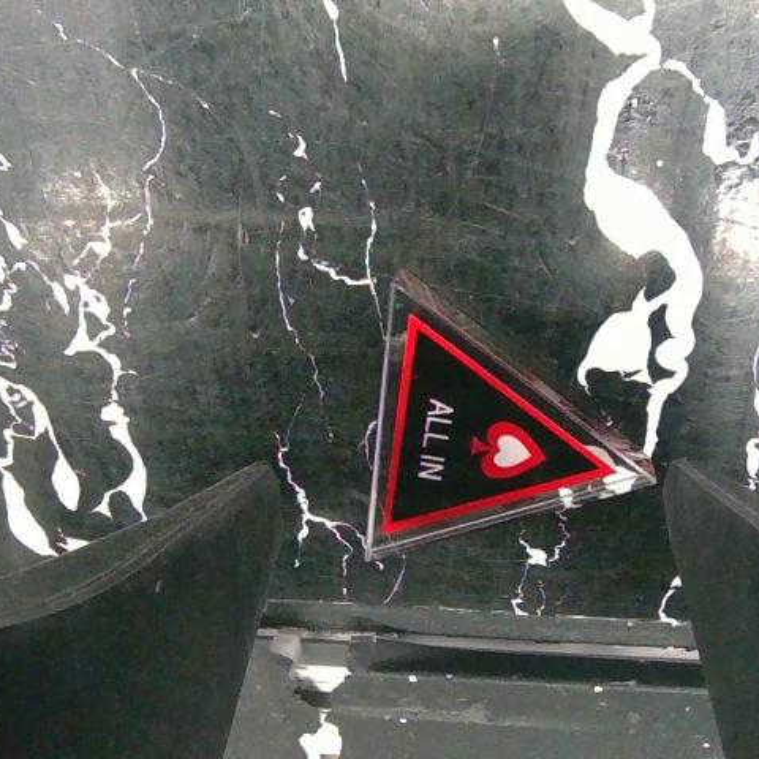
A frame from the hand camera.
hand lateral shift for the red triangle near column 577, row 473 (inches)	right 1.1
